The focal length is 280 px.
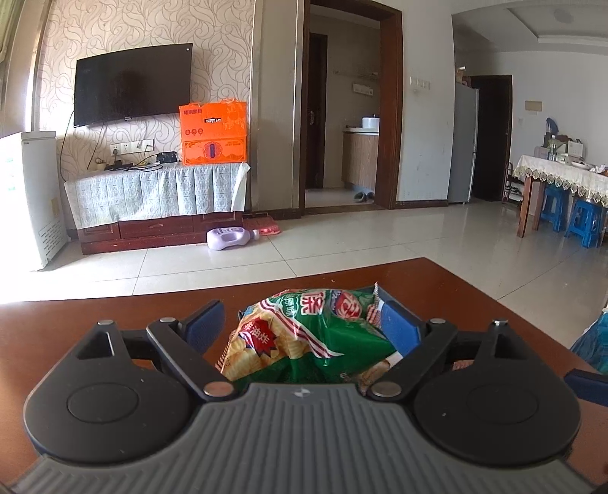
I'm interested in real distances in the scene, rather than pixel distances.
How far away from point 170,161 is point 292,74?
115.8 centimetres

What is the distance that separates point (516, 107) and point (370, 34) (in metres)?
2.575

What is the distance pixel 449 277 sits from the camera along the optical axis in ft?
1.487

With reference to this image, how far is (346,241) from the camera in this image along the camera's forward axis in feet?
6.292

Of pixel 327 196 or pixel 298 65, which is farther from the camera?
pixel 327 196

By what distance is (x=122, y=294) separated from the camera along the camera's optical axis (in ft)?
3.832

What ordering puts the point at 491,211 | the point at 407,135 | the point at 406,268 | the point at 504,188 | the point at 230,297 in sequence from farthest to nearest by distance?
the point at 504,188
the point at 491,211
the point at 407,135
the point at 406,268
the point at 230,297

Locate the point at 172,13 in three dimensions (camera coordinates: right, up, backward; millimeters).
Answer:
(-1020, 1738, -1508)

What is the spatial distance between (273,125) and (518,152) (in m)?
3.887

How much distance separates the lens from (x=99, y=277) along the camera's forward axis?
1278mm

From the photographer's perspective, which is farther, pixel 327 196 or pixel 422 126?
pixel 327 196

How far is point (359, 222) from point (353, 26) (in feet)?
9.692

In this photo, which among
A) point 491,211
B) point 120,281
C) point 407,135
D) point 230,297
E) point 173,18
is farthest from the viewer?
point 491,211

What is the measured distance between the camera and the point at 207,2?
5.129 ft

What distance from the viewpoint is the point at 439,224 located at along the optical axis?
7.778 ft

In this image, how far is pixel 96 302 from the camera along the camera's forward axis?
0.339 metres

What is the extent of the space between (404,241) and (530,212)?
2.445 metres

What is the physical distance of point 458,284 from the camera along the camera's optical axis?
1.410 feet

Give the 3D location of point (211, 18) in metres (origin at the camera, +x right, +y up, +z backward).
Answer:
(-0.723, 1.709, -1.631)

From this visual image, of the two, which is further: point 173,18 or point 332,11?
point 332,11

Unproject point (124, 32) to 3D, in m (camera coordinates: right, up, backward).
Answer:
(-1.388, 1.589, -1.416)

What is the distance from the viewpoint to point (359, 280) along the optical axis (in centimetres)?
44.5

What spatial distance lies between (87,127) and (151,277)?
1.374m
